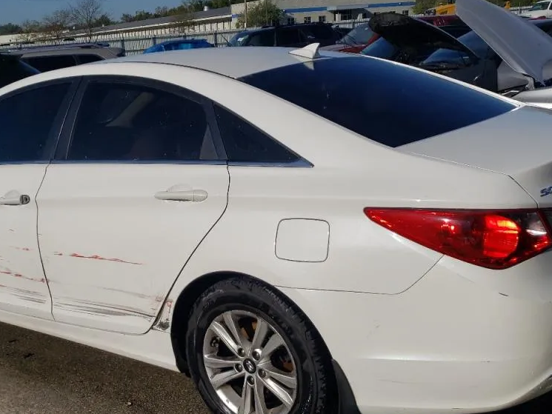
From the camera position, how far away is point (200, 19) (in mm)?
67660

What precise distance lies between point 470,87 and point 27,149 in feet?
7.76

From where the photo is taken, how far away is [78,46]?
1651 centimetres

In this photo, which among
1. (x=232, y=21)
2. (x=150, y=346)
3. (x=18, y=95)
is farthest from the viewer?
(x=232, y=21)

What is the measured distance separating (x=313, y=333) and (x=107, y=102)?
1.66m

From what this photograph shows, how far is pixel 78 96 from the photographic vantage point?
3.99 m

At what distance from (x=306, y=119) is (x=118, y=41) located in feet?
110

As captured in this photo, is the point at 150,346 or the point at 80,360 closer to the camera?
the point at 150,346

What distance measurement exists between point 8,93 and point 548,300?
10.0ft

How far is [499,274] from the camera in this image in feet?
8.84

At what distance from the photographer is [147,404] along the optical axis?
3.79 metres

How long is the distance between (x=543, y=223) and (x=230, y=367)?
1385 mm

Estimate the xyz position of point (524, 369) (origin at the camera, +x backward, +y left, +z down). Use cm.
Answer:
(-275, -85, 56)

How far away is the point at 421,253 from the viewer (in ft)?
9.02

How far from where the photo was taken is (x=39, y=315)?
4010mm

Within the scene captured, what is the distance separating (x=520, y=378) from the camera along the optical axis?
2.76 m

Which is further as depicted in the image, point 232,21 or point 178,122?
point 232,21

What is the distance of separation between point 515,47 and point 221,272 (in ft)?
14.4

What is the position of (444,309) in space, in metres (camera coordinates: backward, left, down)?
(-2.73, -0.58, 0.36)

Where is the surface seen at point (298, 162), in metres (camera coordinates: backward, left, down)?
(-3.10, -0.09, -0.17)

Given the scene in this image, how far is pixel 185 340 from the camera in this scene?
11.4 ft

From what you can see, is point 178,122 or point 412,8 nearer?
point 178,122

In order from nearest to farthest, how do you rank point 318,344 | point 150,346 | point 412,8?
point 318,344
point 150,346
point 412,8
